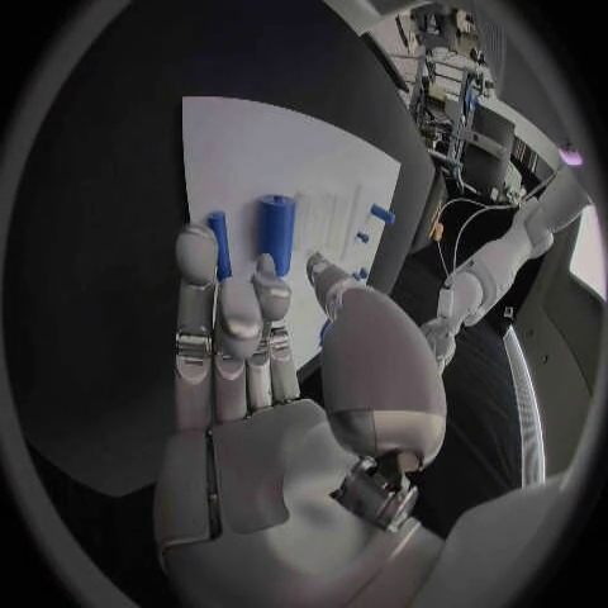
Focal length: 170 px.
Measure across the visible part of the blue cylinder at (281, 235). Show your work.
Actual span ≈ 3.0 cm
Edges: (260, 235), (293, 235)
Span in pixels = 293 - 260 = 33 px
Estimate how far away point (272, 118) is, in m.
0.112
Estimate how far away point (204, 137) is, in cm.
8.9
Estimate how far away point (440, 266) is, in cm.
204.0
